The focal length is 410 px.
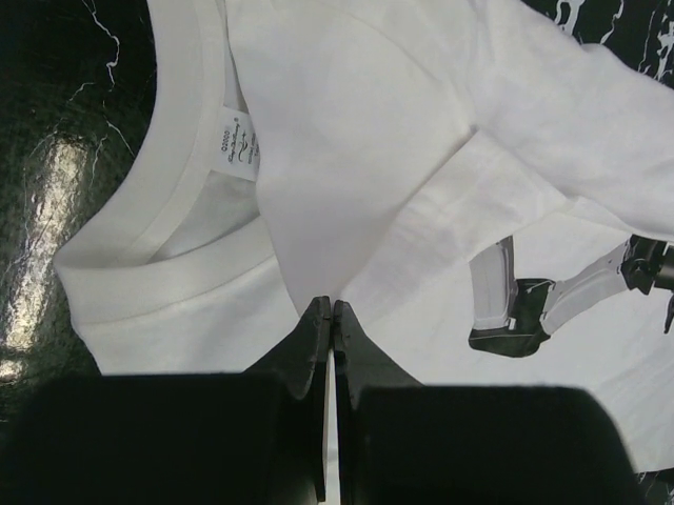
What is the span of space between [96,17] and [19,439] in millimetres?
186

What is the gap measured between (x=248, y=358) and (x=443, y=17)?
0.211 m

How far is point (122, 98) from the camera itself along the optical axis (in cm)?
17.2

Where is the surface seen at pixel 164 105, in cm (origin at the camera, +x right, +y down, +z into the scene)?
(-7.5, -6.5, 17.5)

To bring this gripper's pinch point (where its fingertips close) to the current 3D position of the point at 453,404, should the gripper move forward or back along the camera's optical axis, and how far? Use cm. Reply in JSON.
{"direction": "back", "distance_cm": 11.7}

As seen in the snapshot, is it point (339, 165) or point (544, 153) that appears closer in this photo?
point (339, 165)

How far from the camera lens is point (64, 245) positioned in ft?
0.571

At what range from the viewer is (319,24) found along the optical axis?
0.196 meters

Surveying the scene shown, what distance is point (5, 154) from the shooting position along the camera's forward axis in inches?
6.33

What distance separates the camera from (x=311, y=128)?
0.686 feet

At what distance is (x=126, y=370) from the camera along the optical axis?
0.187 meters

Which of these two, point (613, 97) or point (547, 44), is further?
point (613, 97)

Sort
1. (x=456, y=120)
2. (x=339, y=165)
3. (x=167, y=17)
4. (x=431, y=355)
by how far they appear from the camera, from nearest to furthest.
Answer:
(x=167, y=17) → (x=339, y=165) → (x=456, y=120) → (x=431, y=355)

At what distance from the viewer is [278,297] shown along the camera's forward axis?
0.222 metres

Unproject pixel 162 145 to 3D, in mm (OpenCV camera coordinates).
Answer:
(-77, -49, 179)

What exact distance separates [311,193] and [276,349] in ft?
0.435

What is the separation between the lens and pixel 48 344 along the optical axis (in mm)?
183

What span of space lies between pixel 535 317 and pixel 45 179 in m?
0.311

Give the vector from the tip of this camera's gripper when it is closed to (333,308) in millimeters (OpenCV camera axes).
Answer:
(0, -3, -18)

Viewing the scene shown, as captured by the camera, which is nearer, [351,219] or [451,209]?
[351,219]

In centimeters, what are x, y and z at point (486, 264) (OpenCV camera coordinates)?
(9.8, 0.5, 27.3)

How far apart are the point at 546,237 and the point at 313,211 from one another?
17.6 cm

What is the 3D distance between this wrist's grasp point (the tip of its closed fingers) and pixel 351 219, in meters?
0.086

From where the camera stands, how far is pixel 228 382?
0.109 feet

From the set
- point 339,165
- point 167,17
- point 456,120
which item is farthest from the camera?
point 456,120

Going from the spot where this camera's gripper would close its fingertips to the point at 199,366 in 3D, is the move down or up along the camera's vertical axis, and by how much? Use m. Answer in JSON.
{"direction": "down", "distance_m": 0.038}

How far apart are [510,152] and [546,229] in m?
0.066
